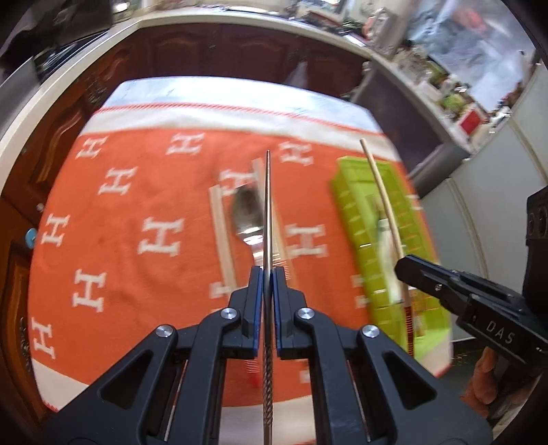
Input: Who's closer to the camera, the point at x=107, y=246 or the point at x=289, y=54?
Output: The point at x=107, y=246
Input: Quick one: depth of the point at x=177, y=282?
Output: Approximately 200 mm
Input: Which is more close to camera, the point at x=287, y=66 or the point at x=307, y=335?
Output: The point at x=307, y=335
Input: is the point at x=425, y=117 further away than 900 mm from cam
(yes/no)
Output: No
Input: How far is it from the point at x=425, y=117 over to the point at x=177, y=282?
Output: Approximately 879 mm
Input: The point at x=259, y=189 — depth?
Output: Approximately 276 mm
